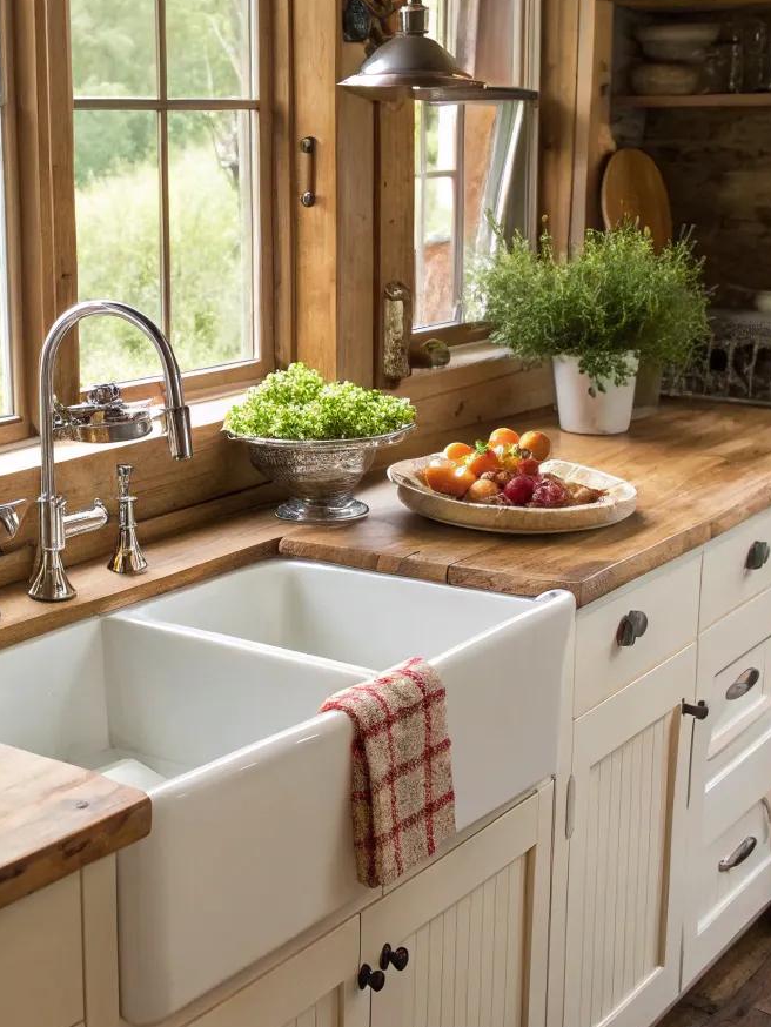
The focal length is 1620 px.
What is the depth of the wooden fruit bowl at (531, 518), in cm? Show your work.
Endpoints: (397, 496), (637, 496)
Actual size ≈ 37.2 cm
Apparent size = 637 − 397 = 240 px
Depth = focal length × actual size ÷ apparent size = 1620 × 37.2 ÷ 240 = 251.1 cm
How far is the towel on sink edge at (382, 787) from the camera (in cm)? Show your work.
Endpoints: (374, 676), (418, 870)
Actual size ≈ 22.1 cm
Apparent size = √((418 − 374)² + (870 − 676)²) = 199 px
Depth = focal length × actual size ÷ apparent size = 1620 × 22.1 ÷ 199 = 179.9 cm
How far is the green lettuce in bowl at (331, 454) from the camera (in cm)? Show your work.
Endpoints: (223, 426), (415, 426)
Actual size ≈ 30.3 cm
Apparent size = 415 − 223 = 192 px
Depth = focal length × actual size ÷ apparent size = 1620 × 30.3 ÷ 192 = 255.7 cm
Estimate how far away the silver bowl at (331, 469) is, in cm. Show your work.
Endpoints: (225, 434), (413, 425)
Actual size ≈ 29.7 cm
Apparent size = √((413 − 225)² + (434 − 425)²) = 188 px
Depth = focal length × actual size ÷ apparent size = 1620 × 29.7 ÷ 188 = 255.9 cm
